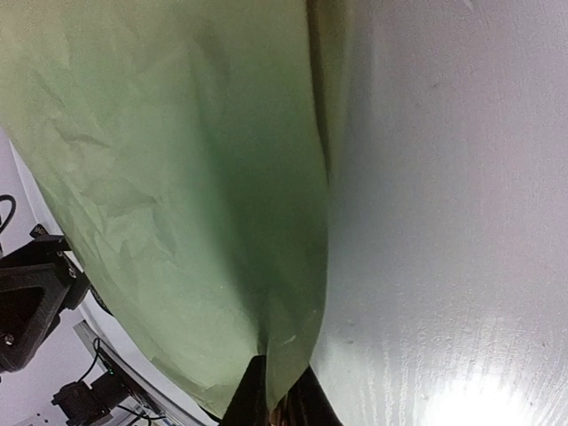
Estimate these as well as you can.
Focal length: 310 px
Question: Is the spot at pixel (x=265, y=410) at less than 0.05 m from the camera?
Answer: No

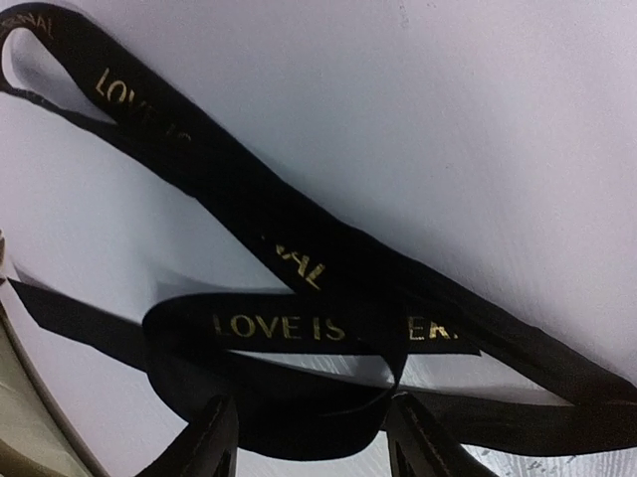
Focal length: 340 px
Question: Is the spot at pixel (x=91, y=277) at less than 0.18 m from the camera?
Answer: Yes

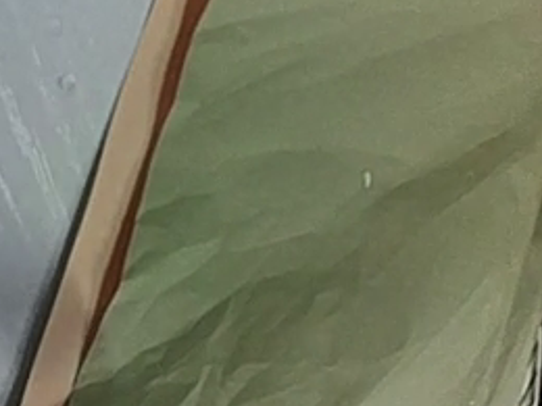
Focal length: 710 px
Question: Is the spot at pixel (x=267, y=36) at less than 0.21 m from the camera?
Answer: Yes

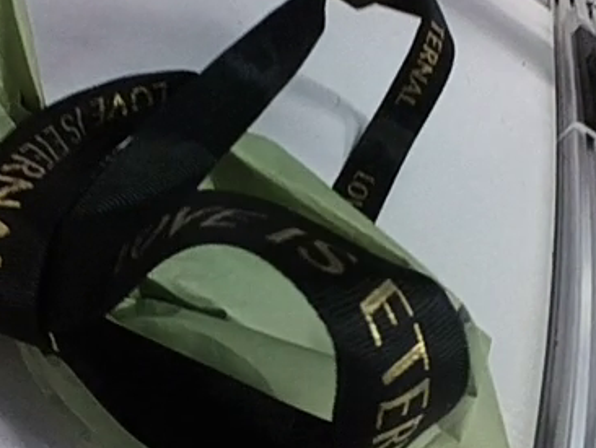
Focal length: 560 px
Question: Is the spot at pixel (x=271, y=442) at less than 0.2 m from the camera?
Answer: Yes

